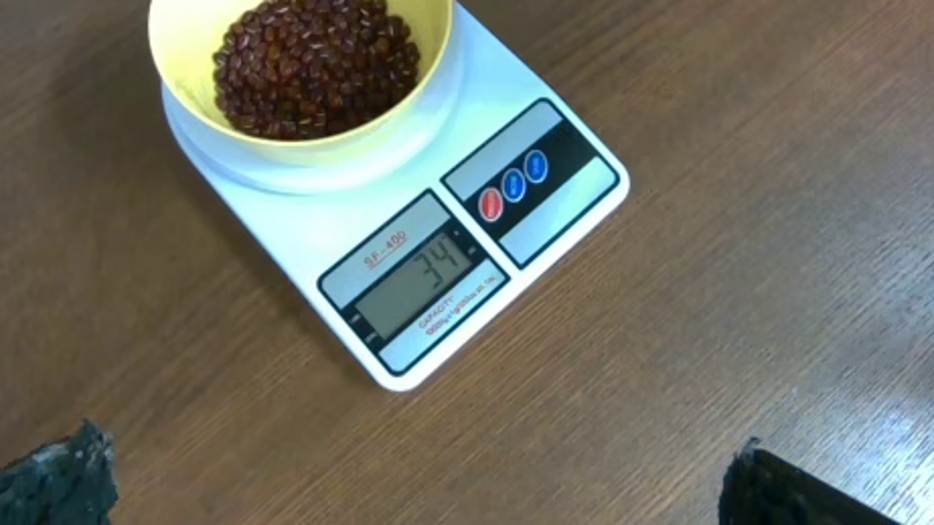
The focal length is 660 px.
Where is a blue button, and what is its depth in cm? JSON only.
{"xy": [535, 161], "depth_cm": 30.9}
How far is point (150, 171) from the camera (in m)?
0.329
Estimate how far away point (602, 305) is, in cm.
30.8
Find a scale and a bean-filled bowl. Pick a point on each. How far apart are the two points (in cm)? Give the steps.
Scale: at (422, 228), depth ≈ 29.7 cm
Bean-filled bowl: at (300, 3), depth ≈ 30.0 cm
Gap across the image ≈ 11.7 cm
Depth gap = 30.0 - 29.7 = 0.3 cm
Total distance = sqrt(gap across the image^2 + depth gap^2) = sqrt(11.7^2 + 0.3^2) = 11.7 cm
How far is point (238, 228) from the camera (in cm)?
31.9
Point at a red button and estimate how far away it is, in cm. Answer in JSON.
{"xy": [491, 201], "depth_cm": 30.3}
